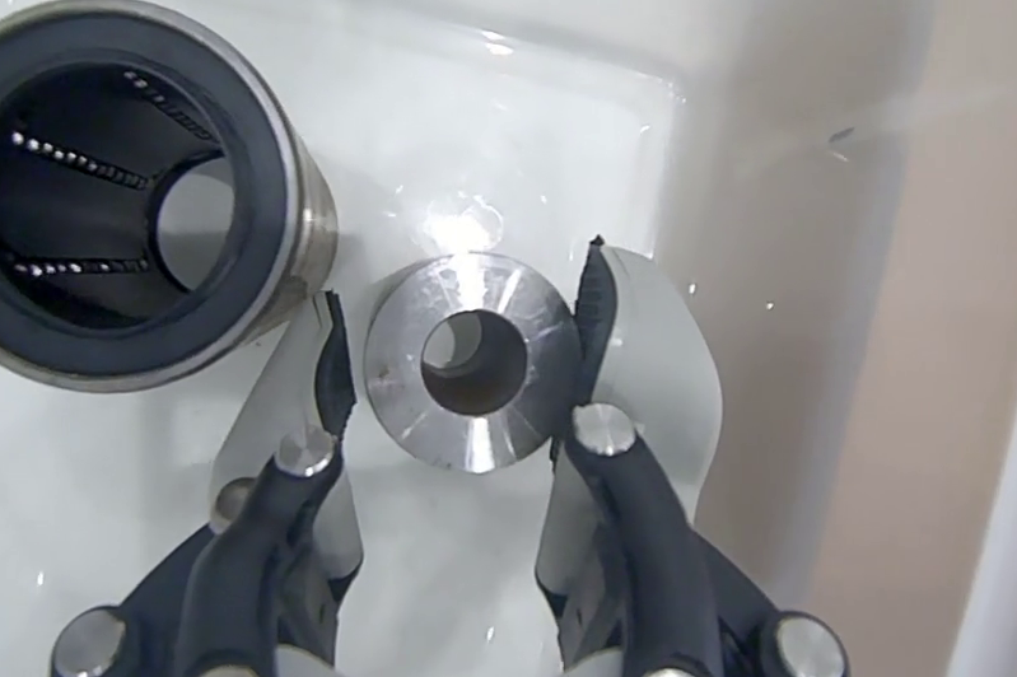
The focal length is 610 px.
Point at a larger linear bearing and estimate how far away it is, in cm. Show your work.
Position in the image: (295, 211)
Endpoints: (1, 22), (201, 370)
Apparent size = √((201 - 1)² + (370 - 22)²) = 401 px
Real size ≈ 5.3 cm
Distance from the camera = focal length × real size / apparent size = 610 × 5.3 / 401 = 8.1 cm
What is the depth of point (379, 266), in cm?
15.3
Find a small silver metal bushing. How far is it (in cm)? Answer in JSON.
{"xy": [528, 325], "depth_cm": 10.3}
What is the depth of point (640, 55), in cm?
15.4
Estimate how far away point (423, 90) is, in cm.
15.2
